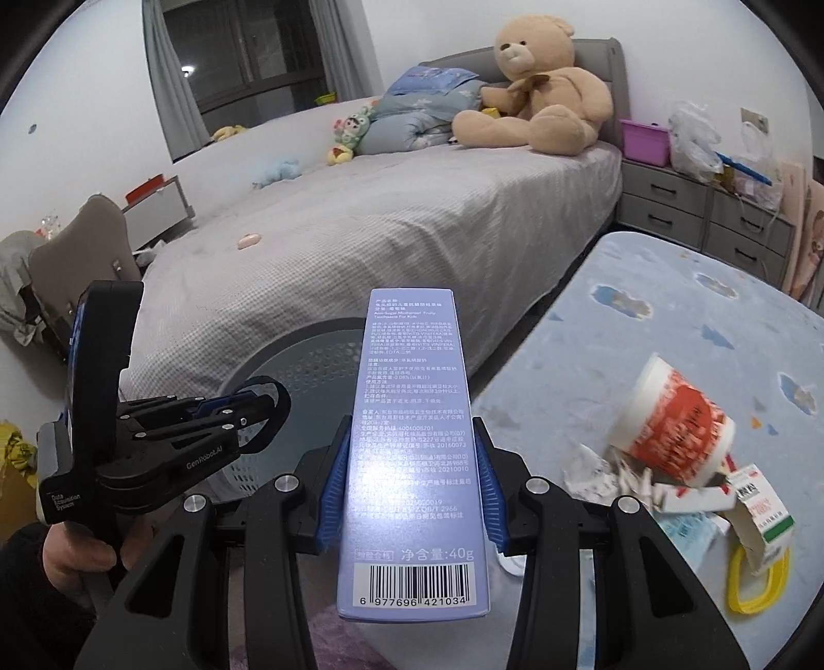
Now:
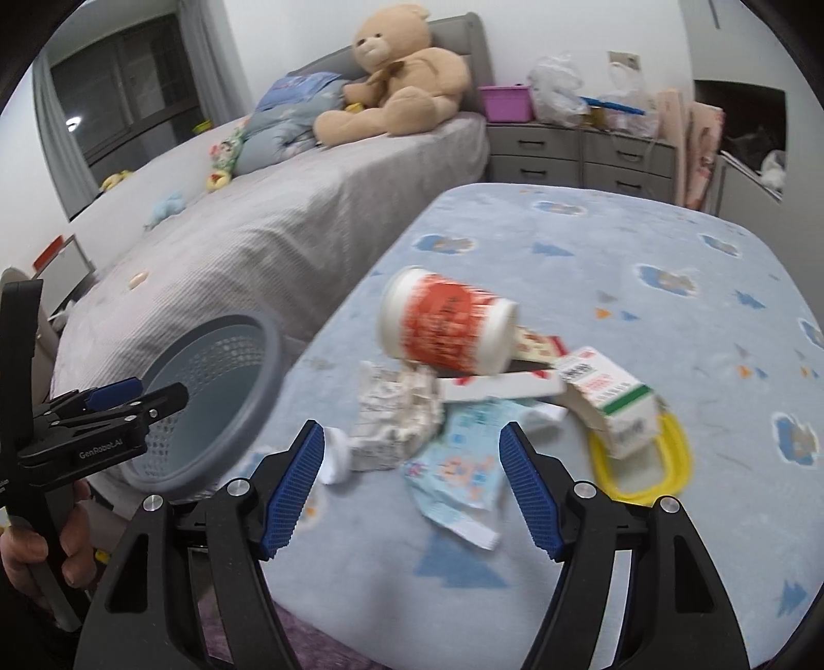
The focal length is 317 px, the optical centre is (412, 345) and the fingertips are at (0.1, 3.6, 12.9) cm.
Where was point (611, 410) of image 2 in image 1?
[770, 537]
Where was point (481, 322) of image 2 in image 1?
[715, 441]
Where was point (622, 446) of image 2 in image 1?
[763, 566]
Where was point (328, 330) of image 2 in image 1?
[507, 375]
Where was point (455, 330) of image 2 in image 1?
[693, 443]
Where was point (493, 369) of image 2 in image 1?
[700, 482]
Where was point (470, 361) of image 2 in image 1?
[690, 474]
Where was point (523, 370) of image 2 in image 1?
[717, 484]
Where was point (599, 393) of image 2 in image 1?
[762, 518]
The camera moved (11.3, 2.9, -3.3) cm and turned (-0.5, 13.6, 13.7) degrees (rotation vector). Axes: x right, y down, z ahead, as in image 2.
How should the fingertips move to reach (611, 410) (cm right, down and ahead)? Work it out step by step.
Same point in image 1: (770, 537)
Lens distortion: too large to triangulate
Estimated depth ≈ 15.0 cm
Right of the camera ≈ 11.2 cm
Down from the camera ≈ 3.6 cm
Offset = (right, down, depth) - fingertips = (11.2, 3.6, 15.0) - (0.1, 3.6, 12.9) = (11.1, 0.0, 2.1) cm
Between the fingers? no
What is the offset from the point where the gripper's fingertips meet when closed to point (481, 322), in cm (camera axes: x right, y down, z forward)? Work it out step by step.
Same point in image 1: (715, 441)
Lens distortion: too large to triangulate
Estimated depth ≈ 18.7 cm
Right of the camera = (x - centre x) · depth / focal length = (481 - 412) · 18.7 / 317 = 4.1 cm
Down from the camera = (y - centre y) · depth / focal length = (322 - 345) · 18.7 / 317 = -1.4 cm
Offset = (right, down, depth) - fingertips = (4.1, -1.4, 18.7) - (0.1, 3.6, 12.9) = (4.0, -5.0, 5.8) cm
Between the fingers? no
